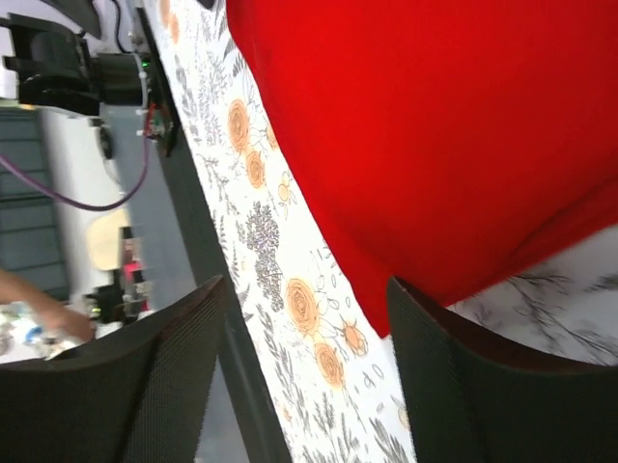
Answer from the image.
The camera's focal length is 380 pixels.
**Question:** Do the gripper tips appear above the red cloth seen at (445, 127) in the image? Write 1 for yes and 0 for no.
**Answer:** 0

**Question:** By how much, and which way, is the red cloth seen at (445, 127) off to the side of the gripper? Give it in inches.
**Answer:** 1.8 in to the right

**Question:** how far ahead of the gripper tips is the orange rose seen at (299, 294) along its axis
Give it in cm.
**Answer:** 5.3 cm

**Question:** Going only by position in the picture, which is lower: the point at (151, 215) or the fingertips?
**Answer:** the fingertips

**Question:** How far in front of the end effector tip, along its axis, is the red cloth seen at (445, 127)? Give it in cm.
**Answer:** 2.5 cm

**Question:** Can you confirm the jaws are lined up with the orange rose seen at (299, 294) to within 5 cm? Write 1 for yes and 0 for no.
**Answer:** 0

